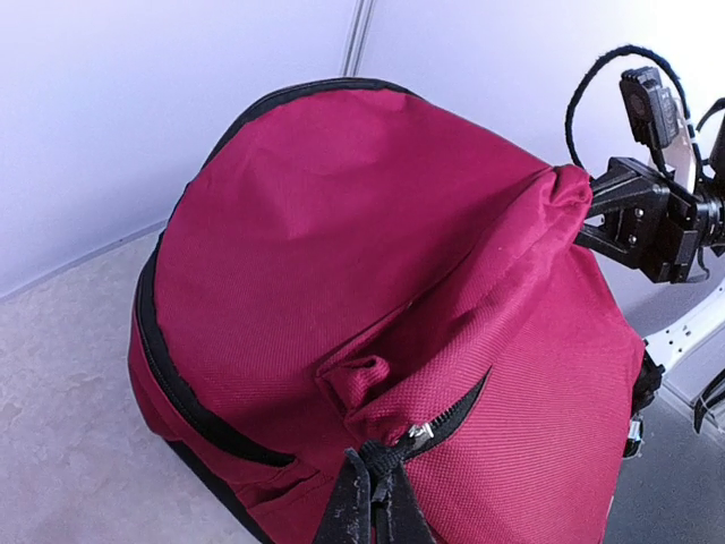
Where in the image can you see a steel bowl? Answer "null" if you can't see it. null
Find a black zip. Give the pixel, then the depth in cm. Answer "null" if you can't see it. 448,414, 11.8 cm
Say the depth of pixel 393,32. Tell me briefly. Roughly 72.1 cm from the viewpoint.
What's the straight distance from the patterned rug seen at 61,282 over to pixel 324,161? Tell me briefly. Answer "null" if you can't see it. null
